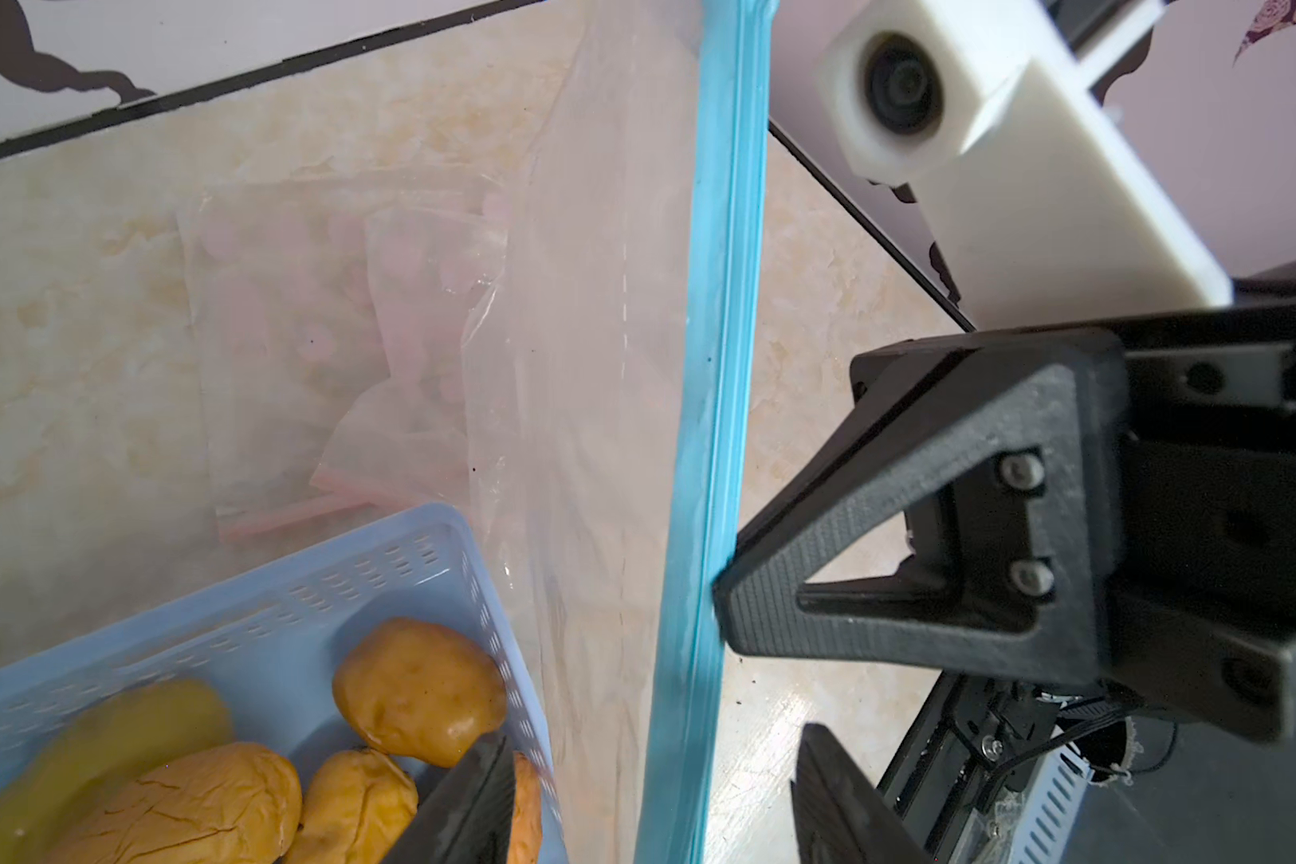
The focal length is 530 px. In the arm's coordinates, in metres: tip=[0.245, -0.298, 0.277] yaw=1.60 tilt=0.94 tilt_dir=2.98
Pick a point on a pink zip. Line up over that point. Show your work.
Pink zip: at (339, 371)
Going straight down, the gripper lands at: (551, 741)
Offset right in the image: about -0.156 m
Offset up in the image: about 0.215 m
Image right, in the arm's axes = (cos(yaw), sin(yaw)) = (cos(1.60), sin(1.60)) = (-0.029, 1.000)
Image up, in the arm's axes = (-sin(yaw), cos(yaw)) = (-1.000, -0.029)
Move = offset right * image right + offset up * image up = -0.156 * (-0.029, 1.000) + 0.215 * (-1.000, -0.029) = (-0.210, -0.162) m
New position = tip + move = (0.245, -0.298) + (-0.210, -0.162) = (0.035, -0.460) m
Length of the move = sqrt((-0.210)^2 + (-0.162)^2) = 0.265 m
Lined up before moving (within 0.02 m)? 0.265 >= 0.02, so no
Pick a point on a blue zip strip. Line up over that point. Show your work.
Blue zip strip: at (703, 414)
Going straight down, the gripper lands at: (551, 741)
Offset right in the image: about 0.008 m
Offset up in the image: about 0.059 m
Image right, in the arm's axes = (cos(yaw), sin(yaw)) = (cos(1.60), sin(1.60)) = (-0.029, 1.000)
Image up, in the arm's axes = (-sin(yaw), cos(yaw)) = (-1.000, -0.029)
Move = offset right * image right + offset up * image up = 0.008 * (-0.029, 1.000) + 0.059 * (-1.000, -0.029) = (-0.059, 0.006) m
New position = tip + move = (0.245, -0.298) + (-0.059, 0.006) = (0.186, -0.292) m
Length of the move = sqrt((-0.059)^2 + 0.006^2) = 0.059 m
Lined up before moving (within 0.02 m)? 0.059 >= 0.02, so no
